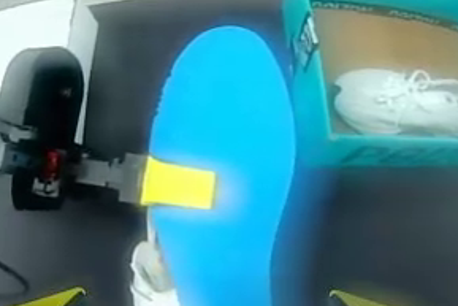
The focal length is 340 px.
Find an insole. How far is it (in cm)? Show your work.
Pixel: (224, 119)
Opposite edges: (152, 218), (281, 218)
Apparent span = 281 − 152 = 129 px
True span ≈ 7.5 cm
Depth = focal length × true span / apparent span = 340 × 7.5 / 129 = 19.8 cm
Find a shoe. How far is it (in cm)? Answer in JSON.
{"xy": [377, 100], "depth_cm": 41.5}
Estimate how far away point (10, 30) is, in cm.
45.5
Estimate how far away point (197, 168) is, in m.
0.19
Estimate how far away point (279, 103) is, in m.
0.20
